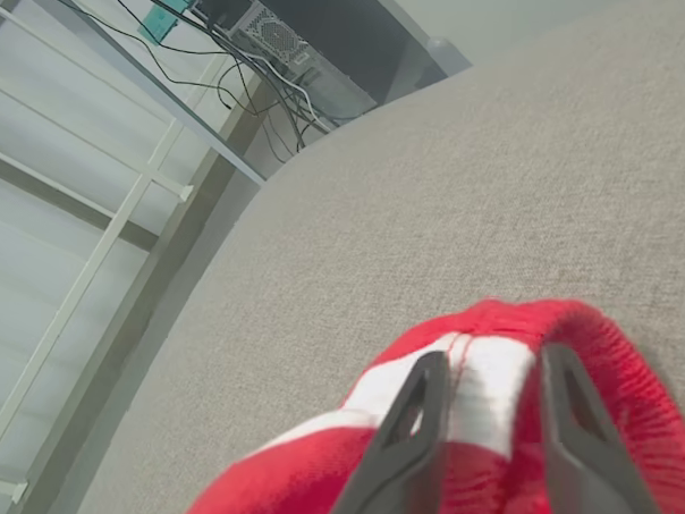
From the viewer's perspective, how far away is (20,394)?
1.657 metres

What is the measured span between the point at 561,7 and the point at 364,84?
585 millimetres

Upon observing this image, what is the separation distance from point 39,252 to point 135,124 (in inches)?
16.29

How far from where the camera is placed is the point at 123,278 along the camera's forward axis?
1.729m

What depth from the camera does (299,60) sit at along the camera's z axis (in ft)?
3.484

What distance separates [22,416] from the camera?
1.672 meters

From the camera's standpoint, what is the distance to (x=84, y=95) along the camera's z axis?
1.659 meters

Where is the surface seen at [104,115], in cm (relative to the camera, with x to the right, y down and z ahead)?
(-61.1, -37.5, 167.7)

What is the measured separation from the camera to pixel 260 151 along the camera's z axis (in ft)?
5.008

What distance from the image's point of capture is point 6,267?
1.643 meters

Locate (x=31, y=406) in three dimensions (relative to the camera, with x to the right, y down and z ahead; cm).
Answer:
(-79.4, 39.5, 167.7)

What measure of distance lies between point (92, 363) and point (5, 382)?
8.22 inches

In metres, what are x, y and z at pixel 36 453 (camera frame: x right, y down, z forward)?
(-0.788, 0.521, 1.685)

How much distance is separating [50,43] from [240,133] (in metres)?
0.510

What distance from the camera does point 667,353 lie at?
13.0 cm

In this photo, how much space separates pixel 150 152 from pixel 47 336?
21.67 inches

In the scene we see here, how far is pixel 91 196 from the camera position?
1684mm
